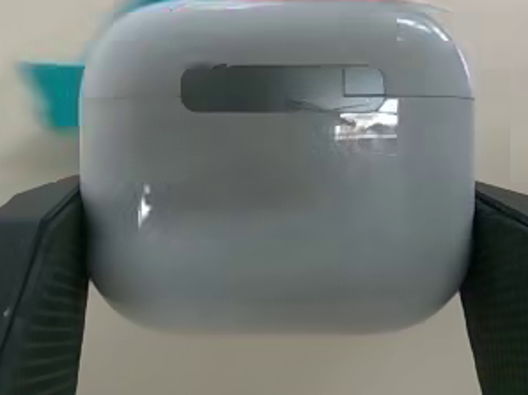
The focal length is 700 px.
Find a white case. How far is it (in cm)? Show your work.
Pixel: (280, 172)
Opposite edges: (82, 165), (472, 165)
Apparent size = 472 - 82 = 390 px
Actual size: about 5.1 cm
Depth = focal length * actual size / apparent size = 700 * 5.1 / 390 = 9.2 cm
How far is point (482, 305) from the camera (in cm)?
9.1
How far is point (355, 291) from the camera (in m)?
0.088
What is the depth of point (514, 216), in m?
0.084
